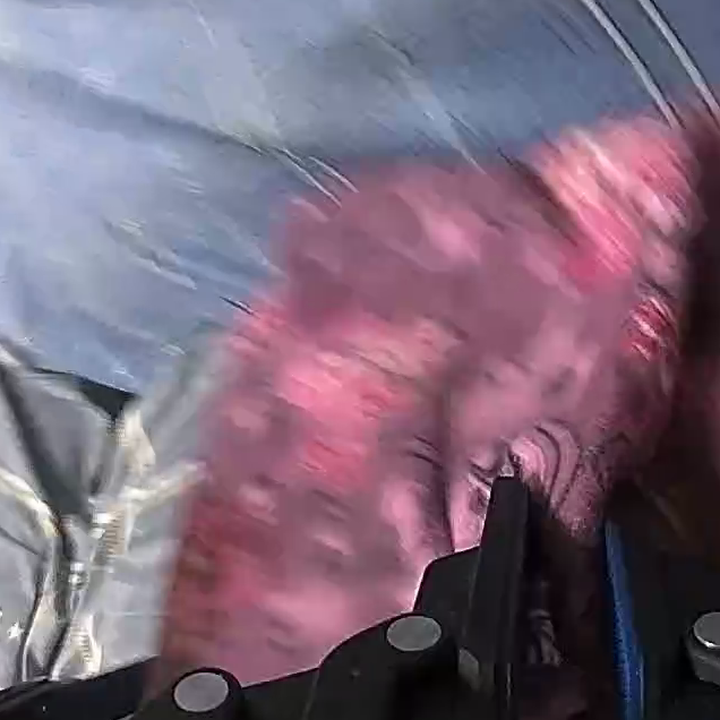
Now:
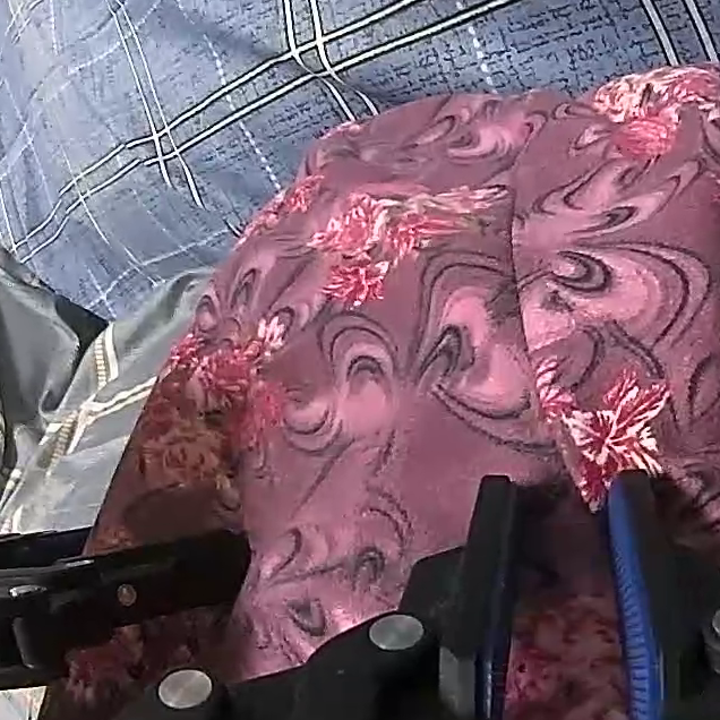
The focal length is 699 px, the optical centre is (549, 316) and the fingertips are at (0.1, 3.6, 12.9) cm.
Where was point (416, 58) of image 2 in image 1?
[365, 119]
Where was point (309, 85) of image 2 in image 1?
[262, 159]
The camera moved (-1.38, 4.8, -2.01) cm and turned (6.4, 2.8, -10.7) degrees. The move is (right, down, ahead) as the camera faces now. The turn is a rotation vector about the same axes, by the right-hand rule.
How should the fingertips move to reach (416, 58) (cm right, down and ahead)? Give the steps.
Match in image 1: (365, 119)
Lens distortion: noticeable, but triangulation still works here
With the camera's turn undone = (365, 119) rotated by (-6.4, -2.8, 10.7) degrees = (366, 166)
Parallax in y = 166 - 58 = 108 px
Pixels from centre = 166 - 316 = -150 px
Depth = (focal length × move down - pixels from centre × move ahead) / parallax = (699 × 4.8 - (-150) × (-2.01)) / 108 = (3355.2 - 301.5) / 108 = 3053.7 / 108 = 28.3 cm
Right of the camera ≈ -5.8 cm
Down from the camera ≈ -11.1 cm
Offset = (right, down, depth) - fingertips = (-5.8, -11.1, 28.3) - (0.1, 3.6, 12.9) = (-5.9, -14.7, 15.4) cm
Would the fingertips close on that exact spot? no
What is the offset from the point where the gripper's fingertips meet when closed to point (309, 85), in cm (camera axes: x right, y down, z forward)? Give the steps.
Match in image 1: (262, 159)
Lens distortion: noticeable, but triangulation still works here
With the camera's turn undone = (262, 159) rotated by (-6.4, -2.8, 10.7) degrees = (256, 183)
Parallax in y = 183 - 85 = 98 px
Pixels from centre = 183 - 316 = -133 px
Depth = (focal length × move down - pixels from centre × move ahead) / parallax = (699 × 4.8 - (-133) × (-2.01)) / 98 = (3355.2 - 267.33) / 98 = 3087.87 / 98 = 31.5 cm
Right of the camera ≈ -11.8 cm
Down from the camera ≈ -11.3 cm
Offset = (right, down, depth) - fingertips = (-11.8, -11.3, 31.5) - (0.1, 3.6, 12.9) = (-11.9, -14.9, 18.6) cm
Would the fingertips close on that exact spot? no
